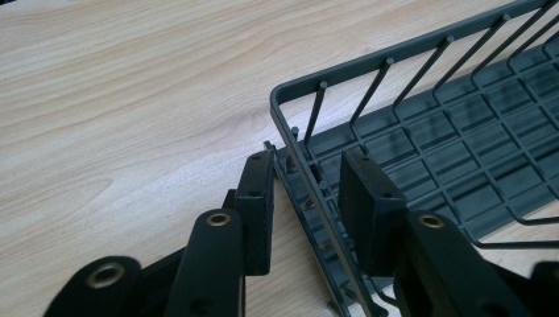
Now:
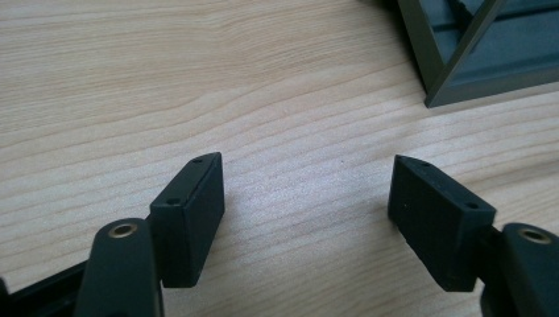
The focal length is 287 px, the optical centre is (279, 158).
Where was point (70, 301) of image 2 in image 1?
on the gripper
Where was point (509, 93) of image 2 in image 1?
out of view
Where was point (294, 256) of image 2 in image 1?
out of view
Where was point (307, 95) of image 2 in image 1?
out of view
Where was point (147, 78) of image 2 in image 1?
out of view
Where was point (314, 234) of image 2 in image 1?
out of view
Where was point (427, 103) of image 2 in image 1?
out of view
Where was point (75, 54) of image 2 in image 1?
out of view
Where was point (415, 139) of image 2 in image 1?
out of view
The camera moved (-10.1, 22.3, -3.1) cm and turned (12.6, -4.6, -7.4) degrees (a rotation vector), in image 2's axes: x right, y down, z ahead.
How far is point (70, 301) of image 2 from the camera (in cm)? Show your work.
Match in image 1: it moves with the camera, so can't triangulate
Estimated depth ≈ 6.1 cm
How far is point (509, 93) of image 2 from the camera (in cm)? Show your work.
Match in image 1: out of view, so can't triangulate
Estimated depth ≈ 14.2 cm
